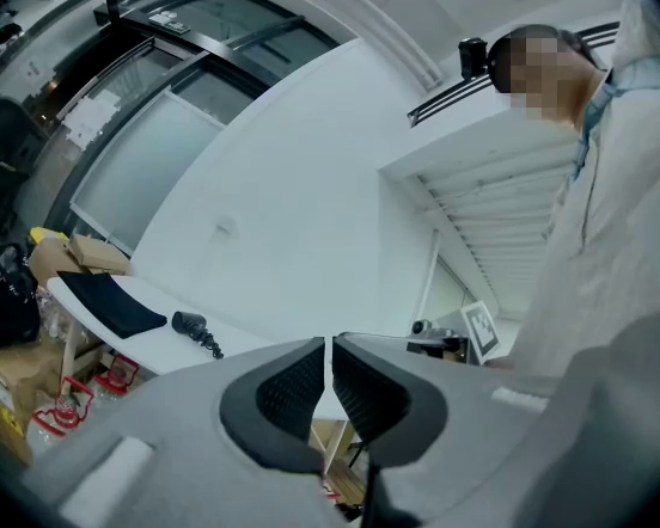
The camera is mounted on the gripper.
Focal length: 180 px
What's the range from the camera to the dryer at (190, 330)? [metres] Tell me briefly.
=> The depth is 0.52 m.
How far is it from pixel (348, 184) over to the dryer at (190, 330)? [metres] Tell me briefly.
=> 1.39 m or so.
how far away is pixel (348, 184) from the camera in this shot
[metres] Tell me briefly.
=> It's roughly 1.39 m from the lens.
How much is the distance from pixel (429, 245) to pixel (448, 112)? [metres] Tell me briefly.
=> Close to 1.48 m.
Give the depth of pixel (429, 245) relative to the camera. [metres] Tell me briefly.
=> Depth: 2.06 m.
Pixel (240, 110) and pixel (286, 124): distance? [metres] Tell me briefly.
=> Estimated: 0.68 m.
